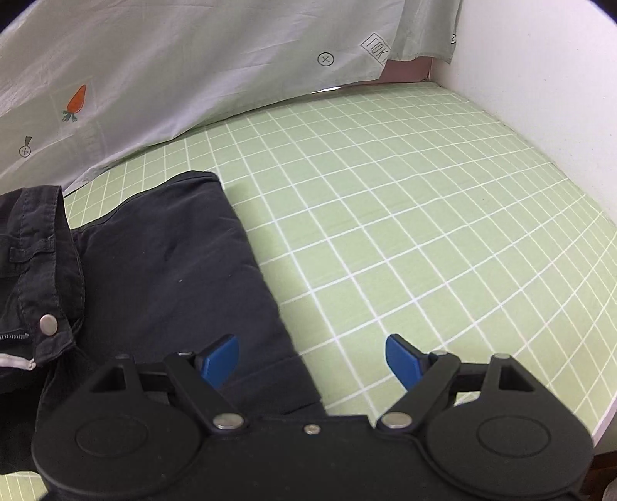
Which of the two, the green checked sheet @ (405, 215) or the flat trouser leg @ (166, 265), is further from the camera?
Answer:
green checked sheet
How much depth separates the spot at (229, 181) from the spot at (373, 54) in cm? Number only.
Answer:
7.7
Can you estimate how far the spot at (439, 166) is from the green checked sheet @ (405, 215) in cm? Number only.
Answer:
11.8
